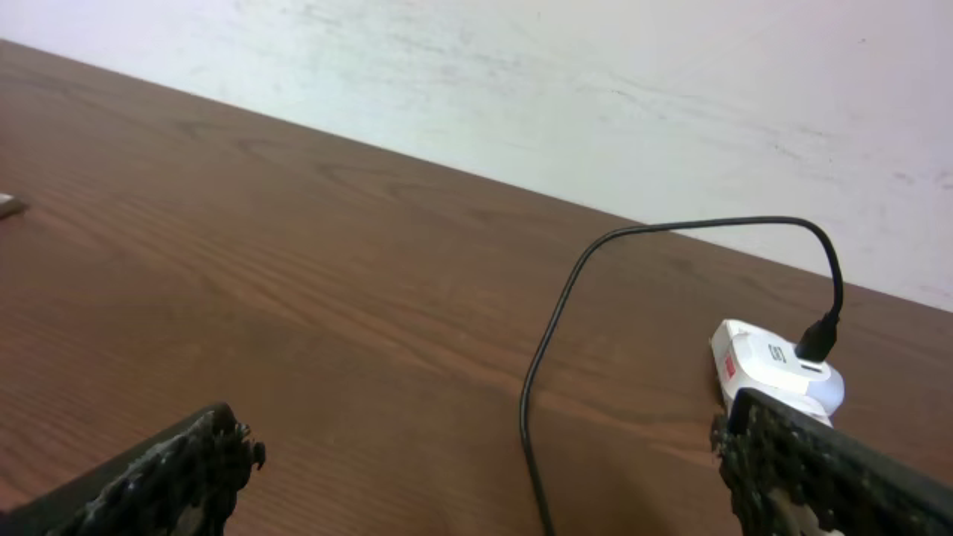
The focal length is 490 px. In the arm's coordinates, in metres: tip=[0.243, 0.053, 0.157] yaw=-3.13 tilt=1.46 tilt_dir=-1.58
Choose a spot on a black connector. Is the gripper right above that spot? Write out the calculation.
Black connector: at (819, 340)
Going straight down, the gripper lands: below the picture
Gap right in the picture ≈ 0.244 m
Gap up in the picture ≈ 0.181 m
Picture right, in the arm's axes = (cos(yaw), sin(yaw)) = (cos(-3.13), sin(-3.13)) = (-1.000, -0.012)
Picture up, in the arm's axes = (-sin(yaw), cos(yaw)) = (0.012, -1.000)
Move = gap right × picture right + gap up × picture up = 0.244 × (-1.000, -0.012) + 0.181 × (0.012, -1.000) = (-0.242, -0.184) m
New position = tip + move = (0.243, 0.053) + (-0.242, -0.184) = (0.001, -0.131) m
Distance to move = √((-0.242)² + (-0.184)²) = 0.304 m
Lined up (within 0.02 m)? 0.304 ≥ 0.02, so no
